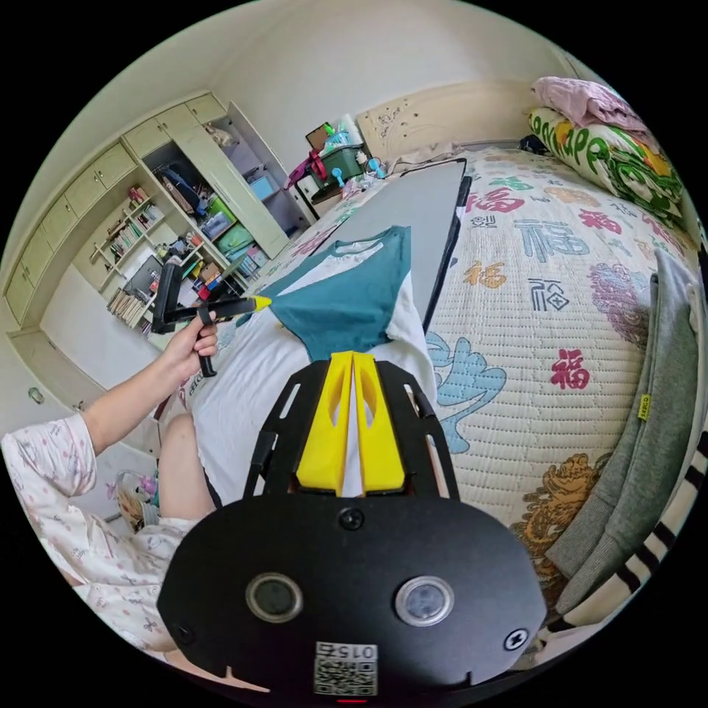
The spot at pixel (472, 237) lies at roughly 43 cm from the camera.
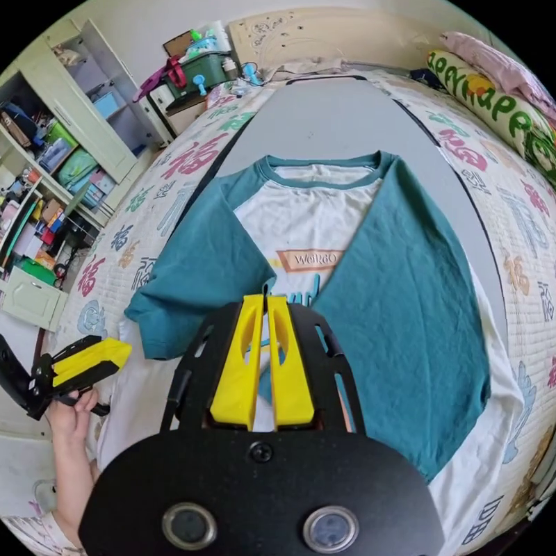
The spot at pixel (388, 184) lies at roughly 31 cm from the camera.
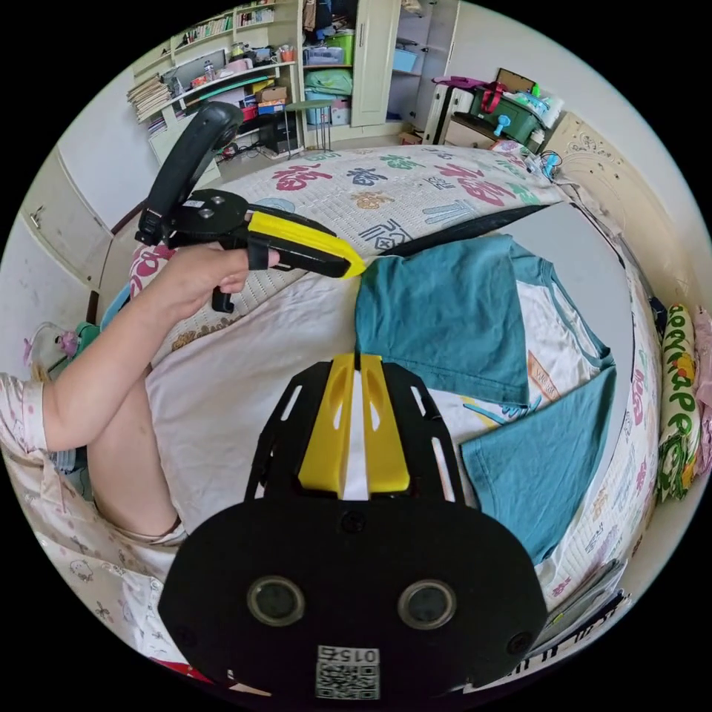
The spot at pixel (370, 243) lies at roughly 35 cm from the camera.
